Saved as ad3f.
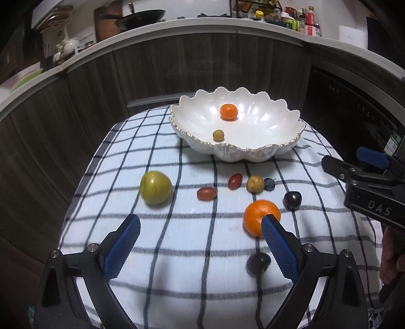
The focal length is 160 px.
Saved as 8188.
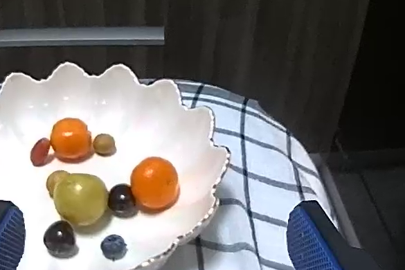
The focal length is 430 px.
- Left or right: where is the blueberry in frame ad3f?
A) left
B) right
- B) right
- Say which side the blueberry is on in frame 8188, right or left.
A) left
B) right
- A) left
